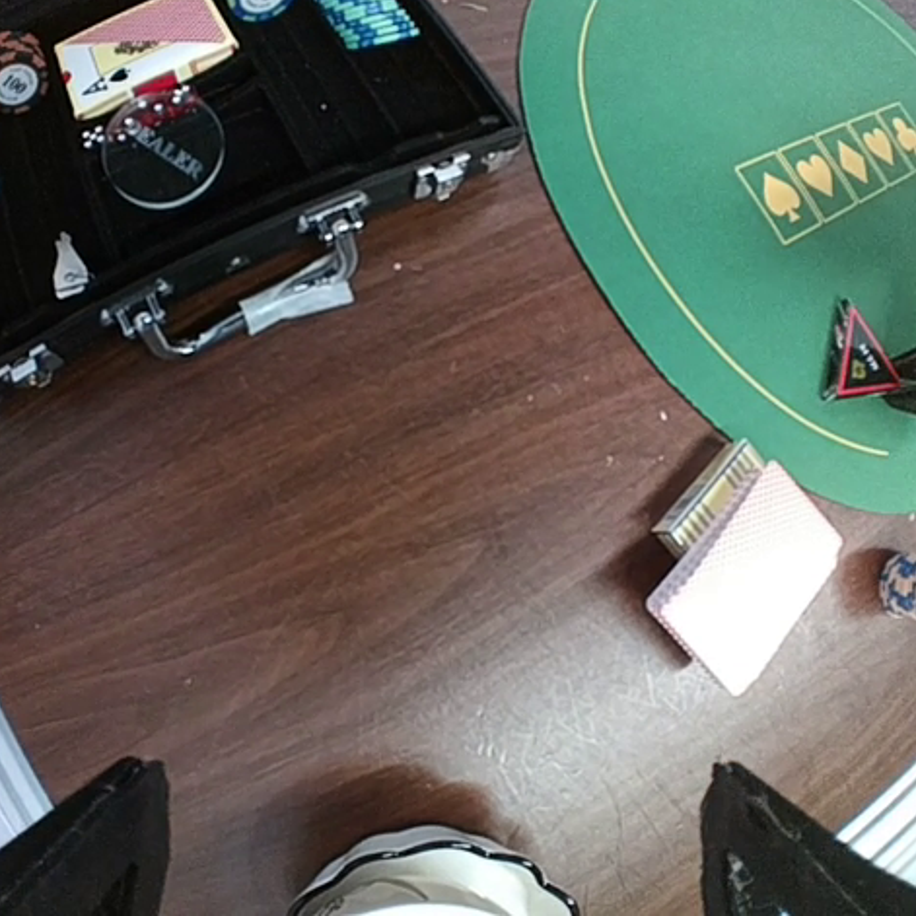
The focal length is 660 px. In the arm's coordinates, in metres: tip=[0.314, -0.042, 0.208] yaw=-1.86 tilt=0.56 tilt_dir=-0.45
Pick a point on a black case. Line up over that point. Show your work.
Black case: pixel (339, 137)
Going straight down, the gripper lands at: (385, 642)
Gap right in the picture ~ -0.028 m
Gap up in the picture ~ 0.236 m
Picture right, in the arm's axes = (cos(yaw), sin(yaw)) = (cos(-1.86), sin(-1.86)) = (-0.285, -0.958)
Picture up, in the arm's axes = (-sin(yaw), cos(yaw)) = (0.958, -0.285)
Move = gap right * picture right + gap up * picture up = -0.028 * (-0.285, -0.958) + 0.236 * (0.958, -0.285) = (0.234, -0.040) m
Target = tip + move = (0.314, -0.042) + (0.234, -0.040) = (0.548, -0.082) m
Length of the move = sqrt(0.234**2 + (-0.040)**2) = 0.237 m
Lined up to begin with (within 0.02 m)? 0.237 >= 0.02, so no
